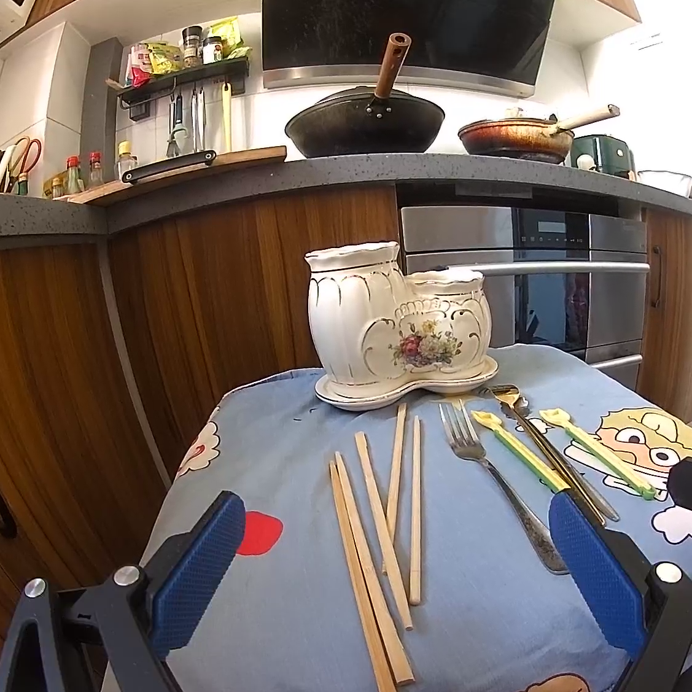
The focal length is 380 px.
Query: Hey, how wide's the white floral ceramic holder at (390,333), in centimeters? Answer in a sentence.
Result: The real-world width of the white floral ceramic holder at (390,333) is close to 16.4cm.
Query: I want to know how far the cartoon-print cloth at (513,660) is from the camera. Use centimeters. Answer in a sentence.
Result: The z-distance from the camera to the cartoon-print cloth at (513,660) is 12.3cm.
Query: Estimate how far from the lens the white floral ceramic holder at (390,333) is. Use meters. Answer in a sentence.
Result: The camera sees the white floral ceramic holder at (390,333) at a depth of 0.318m.
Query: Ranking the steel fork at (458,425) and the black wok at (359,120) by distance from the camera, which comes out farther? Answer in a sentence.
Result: Between the steel fork at (458,425) and the black wok at (359,120), the object deeper in the scene is the black wok.
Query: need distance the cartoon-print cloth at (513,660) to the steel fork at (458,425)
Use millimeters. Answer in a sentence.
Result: Taking depth into account, the cartoon-print cloth at (513,660) and the steel fork at (458,425) are 213mm apart.
